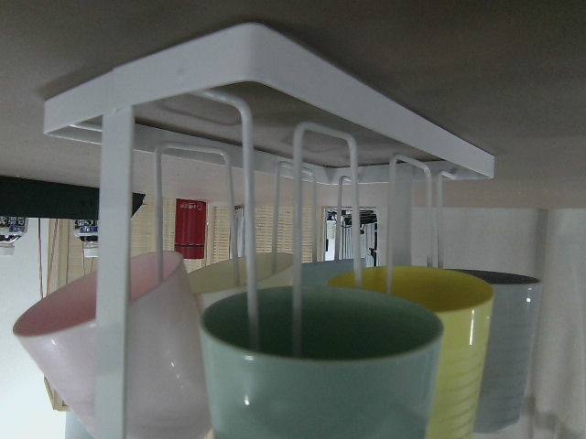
Which is closer: the point at (269, 409), the point at (401, 120)?
point at (269, 409)
camera to the point at (380, 356) longer than camera to the point at (349, 176)? True or false?
False
36 centimeters: is the point at (569, 116) farther than that from the camera? True or false?
False
Distance of the point at (56, 331) from the lens, in cm? Just the number.
15.6
is the camera less than 37 centimeters away from the point at (92, 379)
True or false?
True
